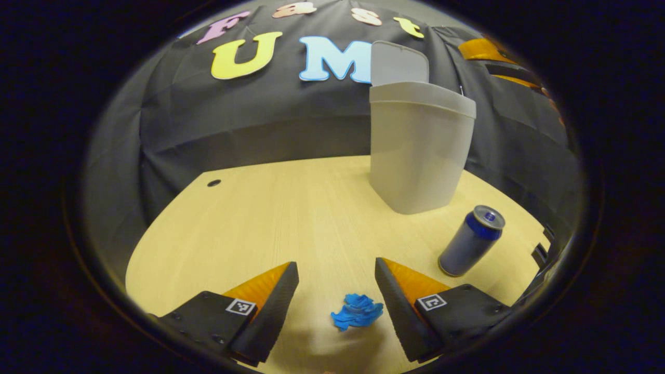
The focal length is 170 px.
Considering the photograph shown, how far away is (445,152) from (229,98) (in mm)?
798

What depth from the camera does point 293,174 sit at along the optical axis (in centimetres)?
57.9

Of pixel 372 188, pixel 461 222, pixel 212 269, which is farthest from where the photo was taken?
pixel 372 188

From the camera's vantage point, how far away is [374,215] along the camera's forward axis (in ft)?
1.17

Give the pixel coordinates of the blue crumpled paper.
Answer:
[357,311]

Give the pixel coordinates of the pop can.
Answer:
(471,240)

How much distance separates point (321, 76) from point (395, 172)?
568 millimetres

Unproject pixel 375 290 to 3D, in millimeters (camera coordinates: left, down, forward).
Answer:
(-64, 159, 191)

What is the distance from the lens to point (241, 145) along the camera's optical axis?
2.093 feet

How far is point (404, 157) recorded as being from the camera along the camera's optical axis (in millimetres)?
295

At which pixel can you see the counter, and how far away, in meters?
(270, 218), 0.349 meters

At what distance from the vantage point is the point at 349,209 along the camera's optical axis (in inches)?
15.04

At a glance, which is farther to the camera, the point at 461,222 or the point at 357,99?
the point at 357,99

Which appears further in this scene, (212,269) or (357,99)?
(357,99)

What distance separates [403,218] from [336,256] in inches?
7.23

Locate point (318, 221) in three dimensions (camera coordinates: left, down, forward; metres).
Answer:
(0.026, 0.069, 0.343)

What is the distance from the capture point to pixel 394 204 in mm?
364

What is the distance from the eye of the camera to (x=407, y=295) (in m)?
0.08

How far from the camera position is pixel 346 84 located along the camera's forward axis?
0.57 m

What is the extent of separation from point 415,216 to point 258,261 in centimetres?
34.1
